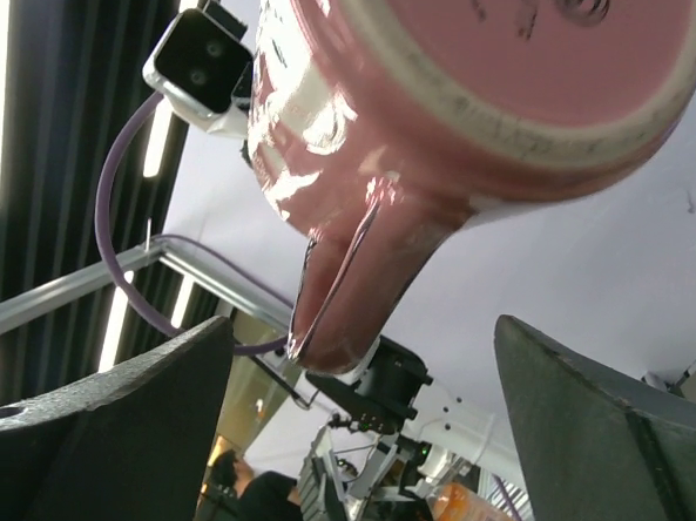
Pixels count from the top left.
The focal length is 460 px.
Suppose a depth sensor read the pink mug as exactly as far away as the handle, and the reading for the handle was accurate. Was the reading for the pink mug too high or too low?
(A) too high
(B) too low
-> A
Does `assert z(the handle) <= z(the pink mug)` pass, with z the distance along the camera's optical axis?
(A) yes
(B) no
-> B
